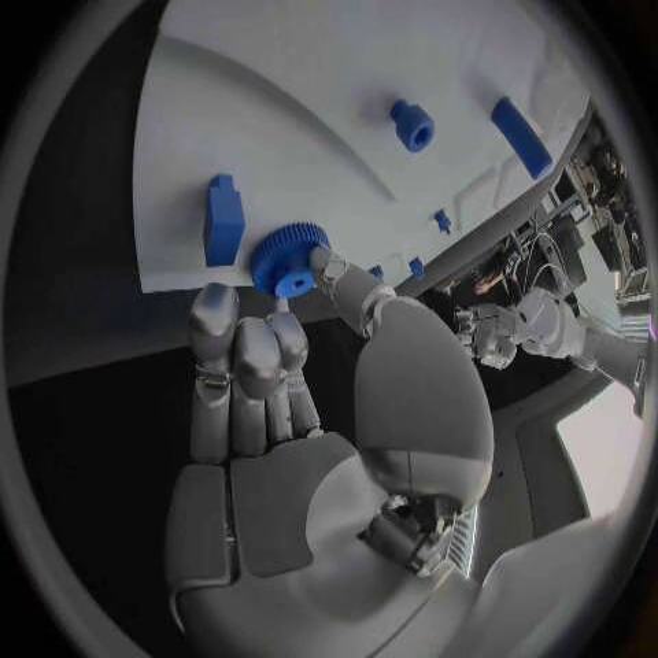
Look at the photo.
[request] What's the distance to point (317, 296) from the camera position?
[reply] 10 inches
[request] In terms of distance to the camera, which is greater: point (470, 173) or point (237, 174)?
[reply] Point (470, 173)
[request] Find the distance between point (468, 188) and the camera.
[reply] 5 inches
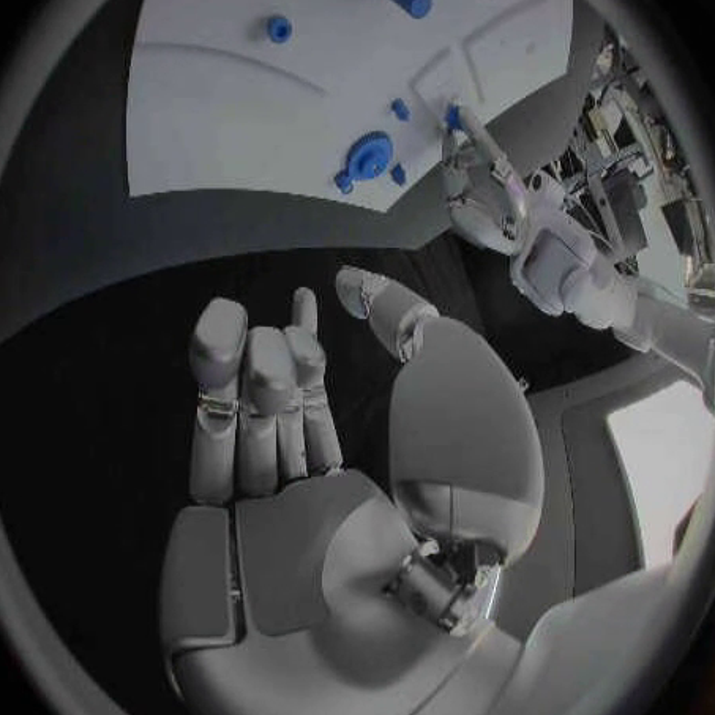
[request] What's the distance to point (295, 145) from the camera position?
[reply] 6 inches
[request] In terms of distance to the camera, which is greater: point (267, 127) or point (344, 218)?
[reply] Point (344, 218)
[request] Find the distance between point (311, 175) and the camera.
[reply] 8 inches
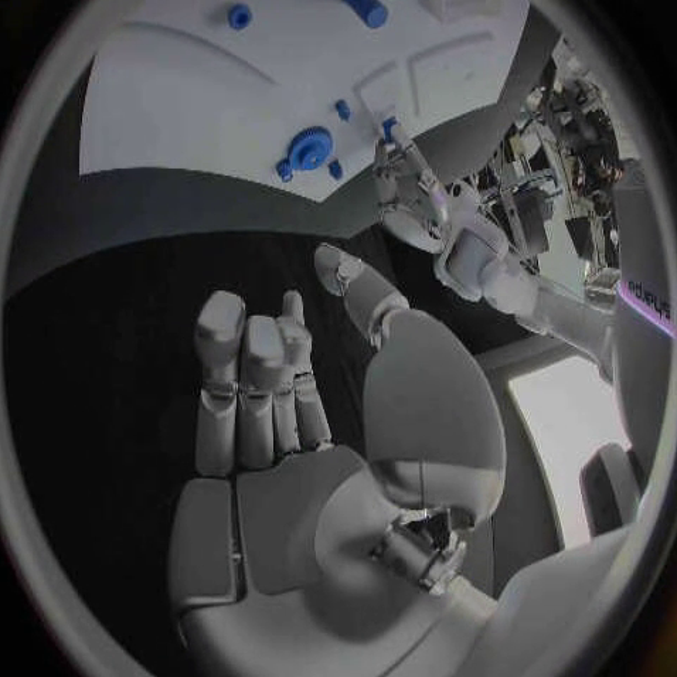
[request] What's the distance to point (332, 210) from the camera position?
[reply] 18 inches
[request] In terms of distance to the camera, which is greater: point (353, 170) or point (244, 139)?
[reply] Point (353, 170)
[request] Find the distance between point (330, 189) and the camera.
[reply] 14 inches
